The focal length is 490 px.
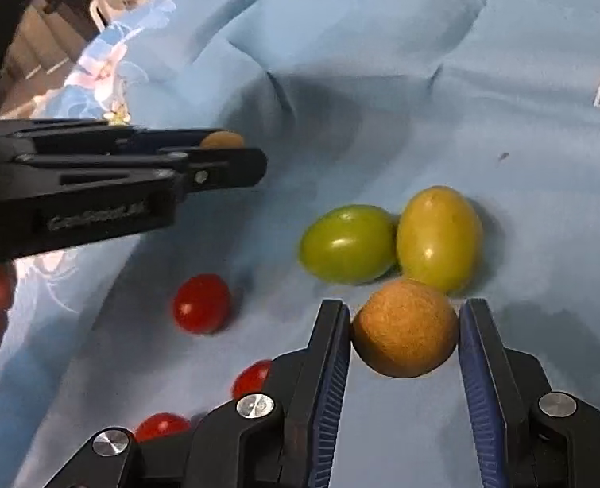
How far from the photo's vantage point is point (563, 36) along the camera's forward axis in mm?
228

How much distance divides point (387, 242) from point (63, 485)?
0.504 feet

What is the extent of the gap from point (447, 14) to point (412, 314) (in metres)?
0.222

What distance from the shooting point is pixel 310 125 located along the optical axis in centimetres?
28.2

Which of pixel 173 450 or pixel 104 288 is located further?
pixel 104 288

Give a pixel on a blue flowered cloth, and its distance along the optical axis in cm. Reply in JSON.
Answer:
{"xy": [567, 88], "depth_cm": 19.3}

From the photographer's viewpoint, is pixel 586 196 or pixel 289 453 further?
pixel 586 196

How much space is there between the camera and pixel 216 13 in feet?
1.325

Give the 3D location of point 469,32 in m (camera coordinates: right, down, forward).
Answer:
(0.097, -0.124, 0.256)

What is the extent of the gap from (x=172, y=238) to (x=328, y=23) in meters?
0.202

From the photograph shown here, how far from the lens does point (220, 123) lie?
0.884 ft

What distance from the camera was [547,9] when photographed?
9.98 inches

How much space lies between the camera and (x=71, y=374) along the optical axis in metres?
0.211

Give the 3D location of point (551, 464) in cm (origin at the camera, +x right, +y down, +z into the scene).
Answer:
(3.8, 3.7, 6.6)

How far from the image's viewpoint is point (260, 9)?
15.62 inches

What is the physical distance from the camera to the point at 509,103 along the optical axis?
213 millimetres

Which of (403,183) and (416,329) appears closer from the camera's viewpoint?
(416,329)

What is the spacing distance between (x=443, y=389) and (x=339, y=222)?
0.078 metres
